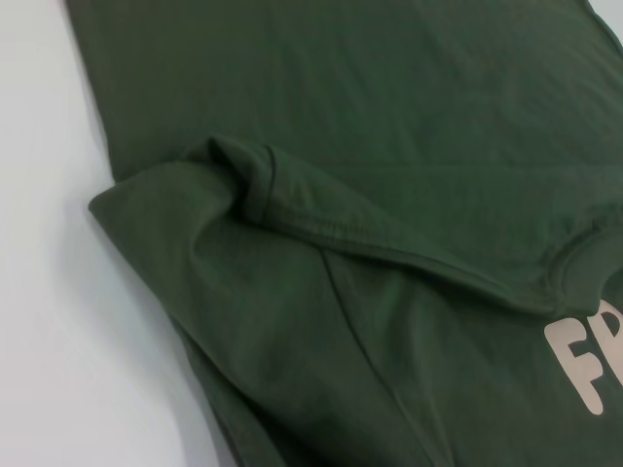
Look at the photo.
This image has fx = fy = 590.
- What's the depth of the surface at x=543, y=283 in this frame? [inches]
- I'd estimate 12.2 inches.
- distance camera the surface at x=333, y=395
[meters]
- The camera is 0.205 meters from the surface at x=333, y=395.
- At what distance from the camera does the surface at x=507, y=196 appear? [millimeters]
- The surface at x=507, y=196 sits about 339 millimeters away.
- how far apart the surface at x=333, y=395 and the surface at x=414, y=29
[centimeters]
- Just about 27.8 centimeters.
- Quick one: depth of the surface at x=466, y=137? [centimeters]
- Close to 35.5 centimeters.
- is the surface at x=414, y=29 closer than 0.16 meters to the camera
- no
